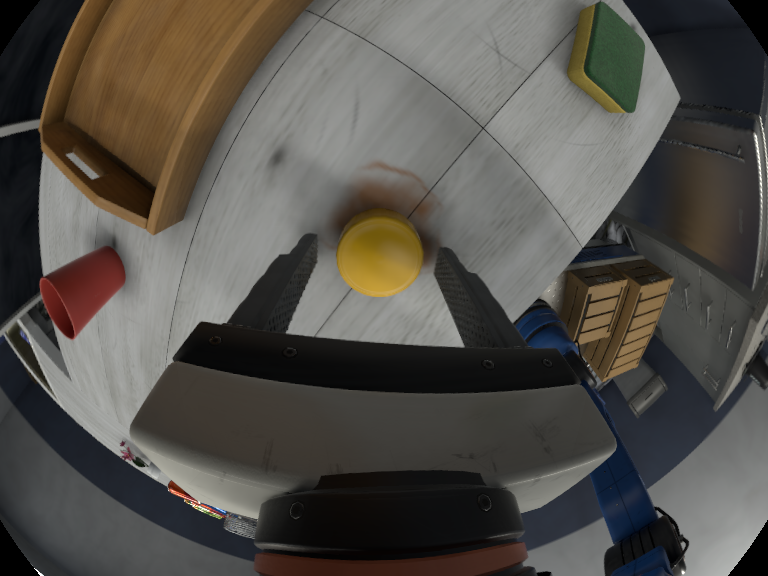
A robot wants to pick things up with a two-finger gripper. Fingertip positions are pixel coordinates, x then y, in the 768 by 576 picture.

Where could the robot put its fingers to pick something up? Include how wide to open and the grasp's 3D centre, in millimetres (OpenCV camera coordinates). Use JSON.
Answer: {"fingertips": [[326, 252], [433, 247]], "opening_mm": 85, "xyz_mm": [-3, -30, 211]}

